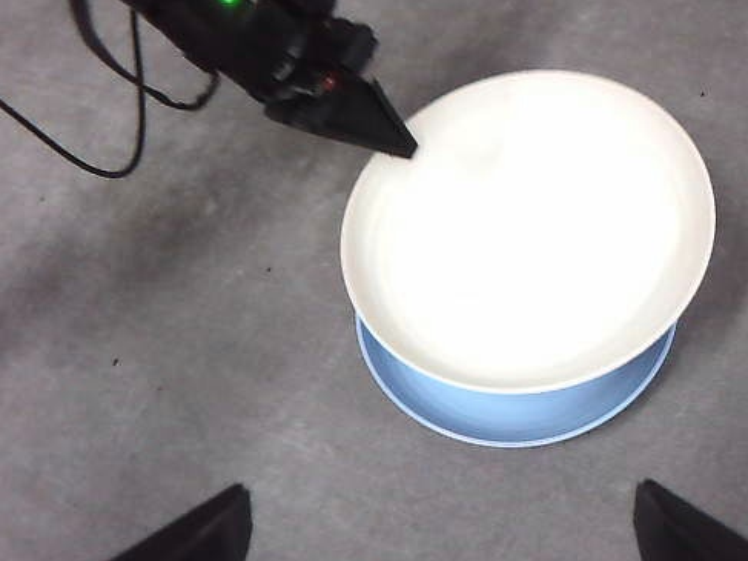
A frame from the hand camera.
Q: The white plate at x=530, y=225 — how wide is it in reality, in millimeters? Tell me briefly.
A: The width across the white plate at x=530, y=225 works out to 205 millimeters.
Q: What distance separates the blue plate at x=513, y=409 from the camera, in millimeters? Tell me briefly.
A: Relative to the camera, the blue plate at x=513, y=409 sits at a depth of 415 millimeters.
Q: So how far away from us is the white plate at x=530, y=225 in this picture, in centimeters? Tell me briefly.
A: From the lens, the white plate at x=530, y=225 is about 42.0 centimeters away.
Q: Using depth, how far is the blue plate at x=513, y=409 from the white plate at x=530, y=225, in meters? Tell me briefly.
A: Straight-line distance, the blue plate at x=513, y=409 to the white plate at x=530, y=225: 0.112 meters.
